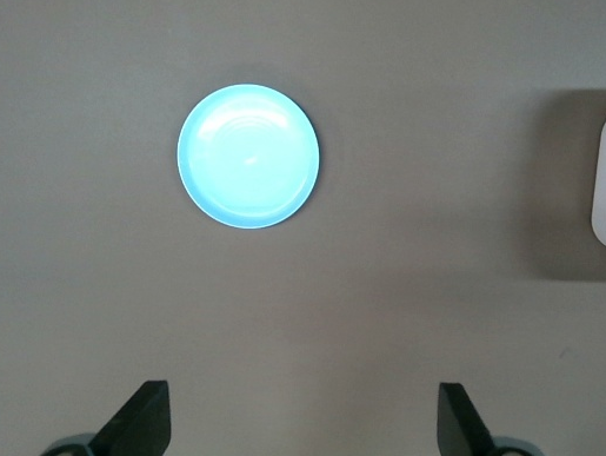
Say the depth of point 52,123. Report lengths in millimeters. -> 630 mm
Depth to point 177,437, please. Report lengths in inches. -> 27.2 in
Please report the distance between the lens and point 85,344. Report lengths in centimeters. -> 67.7 cm
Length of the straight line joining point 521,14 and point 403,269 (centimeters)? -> 36.3 cm
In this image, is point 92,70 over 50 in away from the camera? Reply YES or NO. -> NO
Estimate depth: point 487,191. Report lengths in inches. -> 23.7 in
